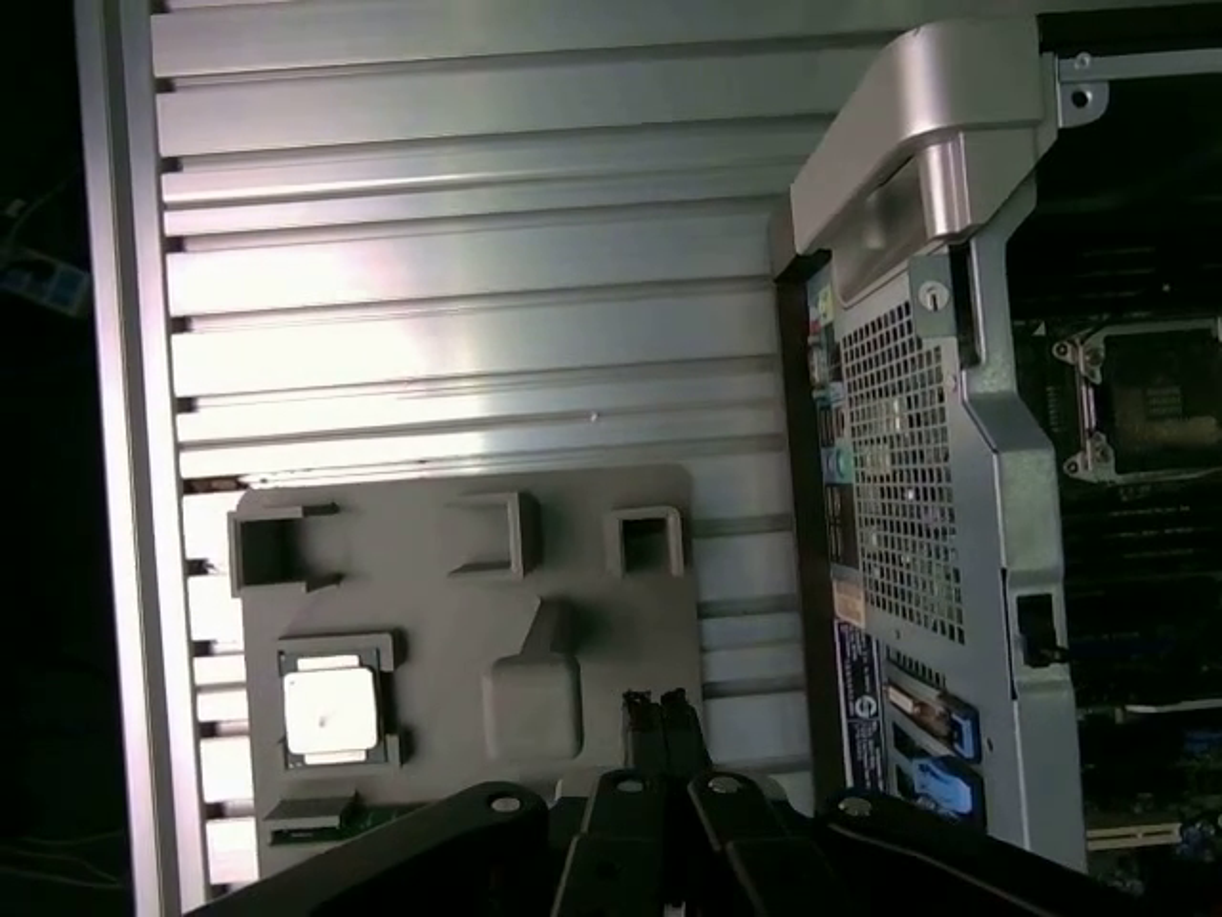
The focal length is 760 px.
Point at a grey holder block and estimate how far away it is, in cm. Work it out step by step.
Position in the image: (642, 535)
Opposite edges: (606, 543), (682, 540)
Apparent size = √((682 - 606)² + (543 - 540)²) = 76 px
Physical size ≈ 3.3 cm
Depth = focal length · physical size / apparent size = 760 · 3.3 / 76 = 33.0 cm
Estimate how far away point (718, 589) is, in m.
0.370
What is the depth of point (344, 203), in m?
0.372
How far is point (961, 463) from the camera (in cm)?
22.1
